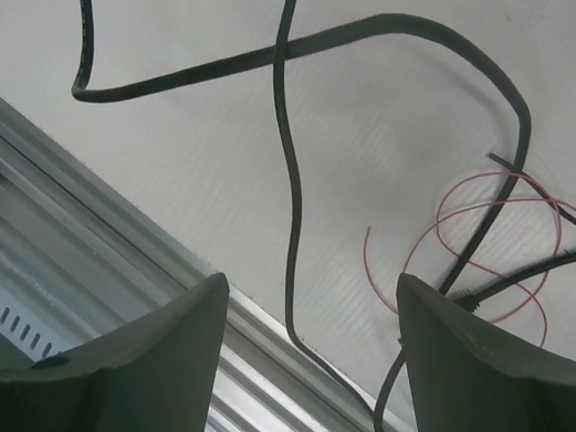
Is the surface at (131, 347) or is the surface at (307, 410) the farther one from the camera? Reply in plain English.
Looks like the surface at (307, 410).
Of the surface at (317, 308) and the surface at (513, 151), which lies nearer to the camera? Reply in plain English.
The surface at (513, 151) is closer to the camera.
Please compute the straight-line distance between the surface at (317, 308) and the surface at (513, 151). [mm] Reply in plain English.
Best guess: 152 millimeters.
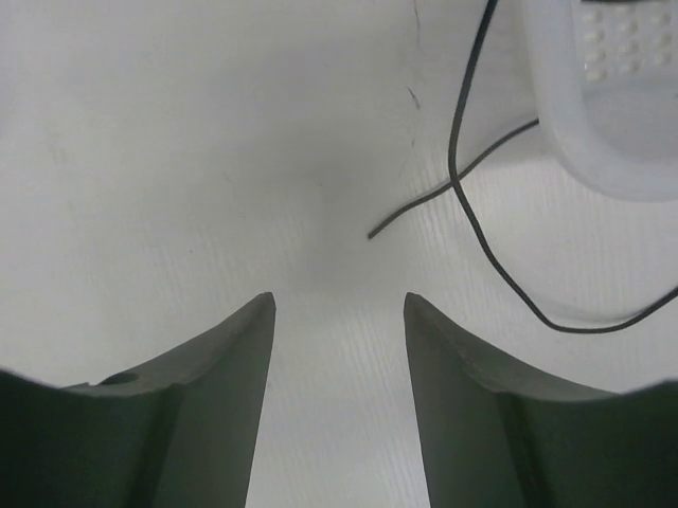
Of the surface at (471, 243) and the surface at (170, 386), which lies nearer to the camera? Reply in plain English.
The surface at (170, 386) is closer to the camera.
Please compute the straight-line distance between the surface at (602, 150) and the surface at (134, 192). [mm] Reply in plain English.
Best guess: 246 millimeters.
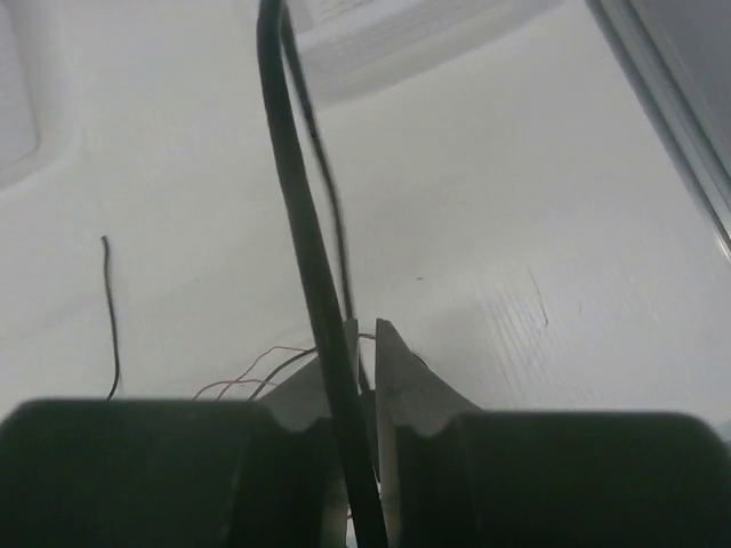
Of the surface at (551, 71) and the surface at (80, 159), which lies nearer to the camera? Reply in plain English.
The surface at (551, 71) is closer to the camera.
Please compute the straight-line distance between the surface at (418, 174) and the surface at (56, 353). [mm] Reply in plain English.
Best guess: 403 millimeters.
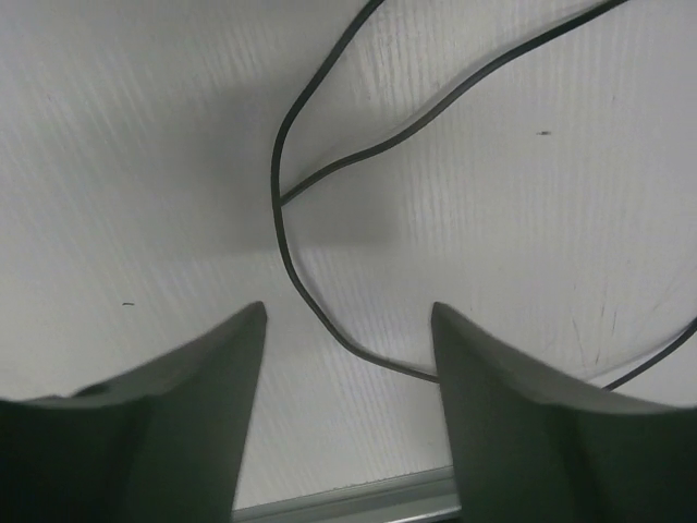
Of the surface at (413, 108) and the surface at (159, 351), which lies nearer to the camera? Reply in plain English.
The surface at (413, 108) is closer to the camera.
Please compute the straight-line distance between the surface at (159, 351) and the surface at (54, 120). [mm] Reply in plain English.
Best guess: 105 millimeters.
